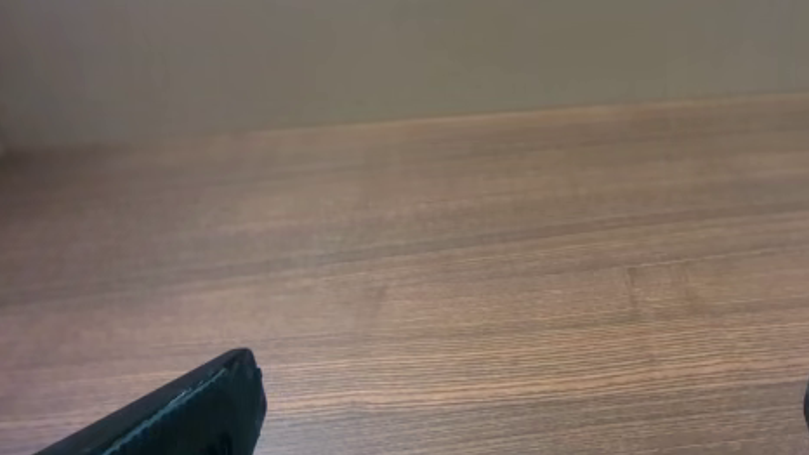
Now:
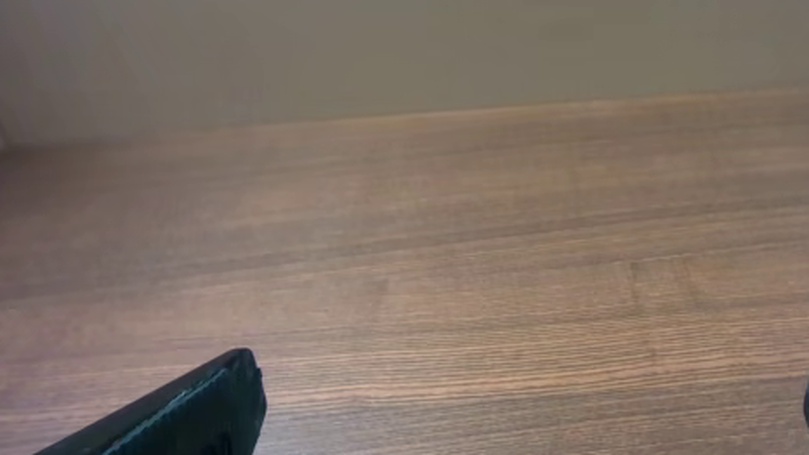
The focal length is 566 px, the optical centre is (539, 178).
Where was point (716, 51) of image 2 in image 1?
[713, 57]
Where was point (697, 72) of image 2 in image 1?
[694, 78]
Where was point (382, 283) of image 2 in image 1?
[381, 289]
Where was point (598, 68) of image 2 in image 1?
[596, 74]
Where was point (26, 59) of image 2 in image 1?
[27, 66]
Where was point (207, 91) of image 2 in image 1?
[207, 97]
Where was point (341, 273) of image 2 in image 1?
[340, 279]
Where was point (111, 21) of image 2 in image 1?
[112, 28]
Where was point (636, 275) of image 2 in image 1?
[634, 280]
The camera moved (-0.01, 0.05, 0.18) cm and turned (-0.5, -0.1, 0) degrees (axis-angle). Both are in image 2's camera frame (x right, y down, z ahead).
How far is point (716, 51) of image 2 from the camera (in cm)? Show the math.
Match in image 1: (713, 57)
Lens distortion: small
Without the rotation = (713, 57) rotated by (0.5, 0.1, 0) degrees = (714, 52)
Disparity in x = 714 - 716 = -2 px, too small to triangulate
Depth ≈ 59.8 cm
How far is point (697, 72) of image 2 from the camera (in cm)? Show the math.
Match in image 1: (694, 78)
Lens distortion: small
Without the rotation = (694, 78) rotated by (0.5, 0.1, 0) degrees = (695, 73)
Disparity in x = 695 - 697 = -2 px, too small to triangulate
Depth ≈ 61.0 cm
